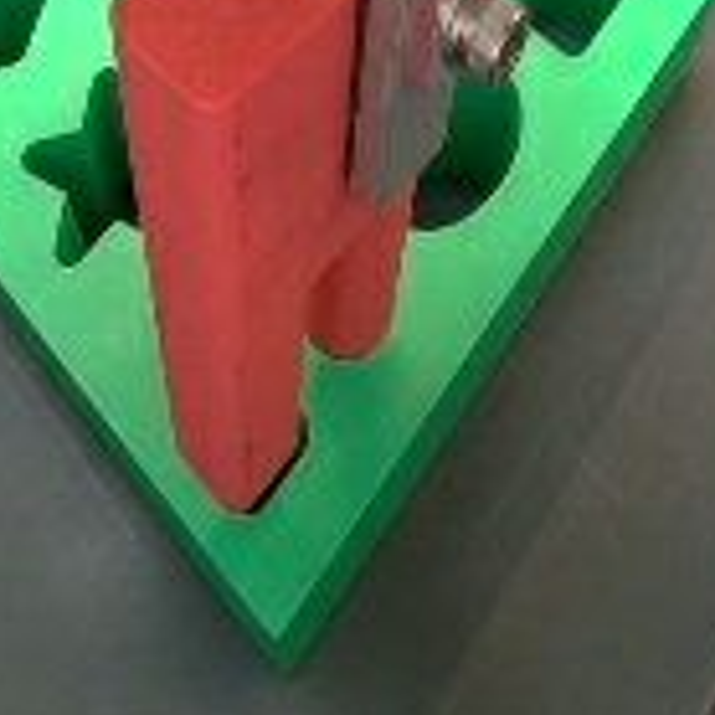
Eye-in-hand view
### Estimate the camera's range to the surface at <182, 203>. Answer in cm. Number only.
12.4

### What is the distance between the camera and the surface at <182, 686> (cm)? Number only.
24.3

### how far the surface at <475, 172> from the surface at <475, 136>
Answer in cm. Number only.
1.4

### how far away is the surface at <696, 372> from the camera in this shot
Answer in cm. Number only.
28.1

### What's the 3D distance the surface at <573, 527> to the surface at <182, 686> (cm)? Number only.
12.5

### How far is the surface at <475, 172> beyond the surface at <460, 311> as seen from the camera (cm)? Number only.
6.5

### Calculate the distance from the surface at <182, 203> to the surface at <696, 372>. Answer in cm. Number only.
21.1

